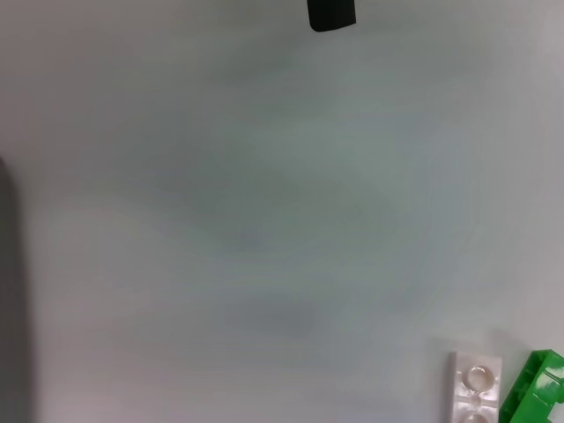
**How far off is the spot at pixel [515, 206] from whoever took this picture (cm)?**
~20.6 cm.

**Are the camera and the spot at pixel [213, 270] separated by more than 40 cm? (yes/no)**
No.

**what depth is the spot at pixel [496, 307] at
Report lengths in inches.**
~7.8 in.

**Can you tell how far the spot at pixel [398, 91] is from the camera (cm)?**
~22.3 cm.

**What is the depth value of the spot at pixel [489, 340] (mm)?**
~195 mm.

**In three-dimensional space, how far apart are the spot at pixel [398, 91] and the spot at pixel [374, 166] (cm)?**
~3.5 cm.

